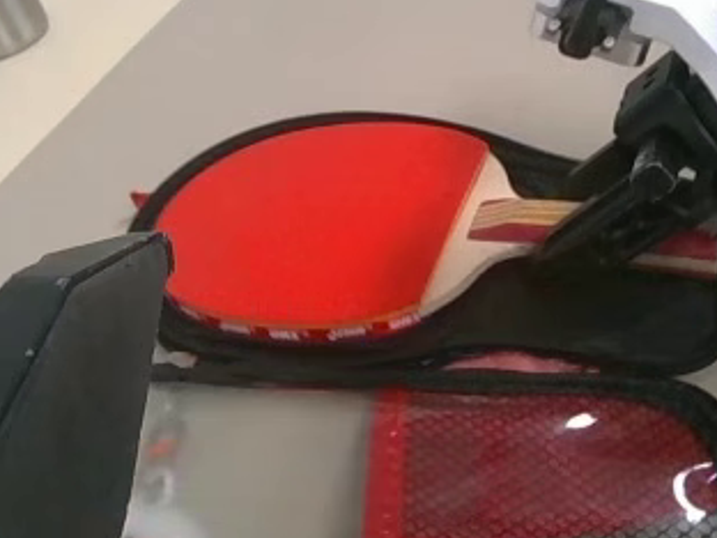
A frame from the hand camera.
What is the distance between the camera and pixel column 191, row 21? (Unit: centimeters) Its depth is about 62 cm.
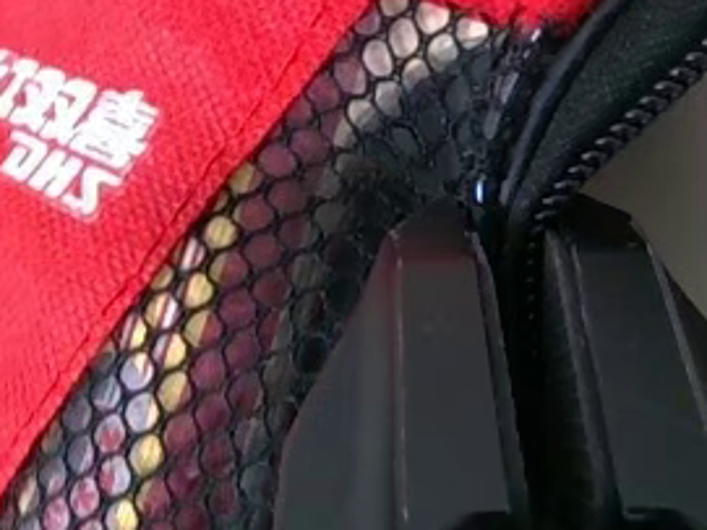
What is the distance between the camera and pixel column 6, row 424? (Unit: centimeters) Its depth is about 12 cm.
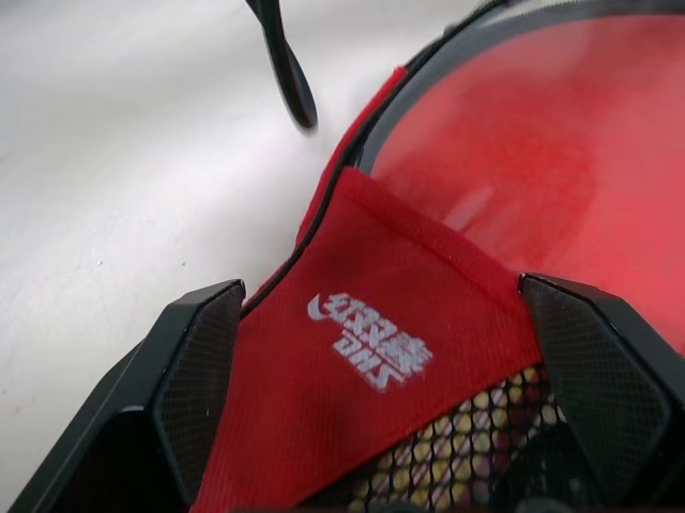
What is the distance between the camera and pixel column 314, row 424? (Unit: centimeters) Its depth is about 9 cm.
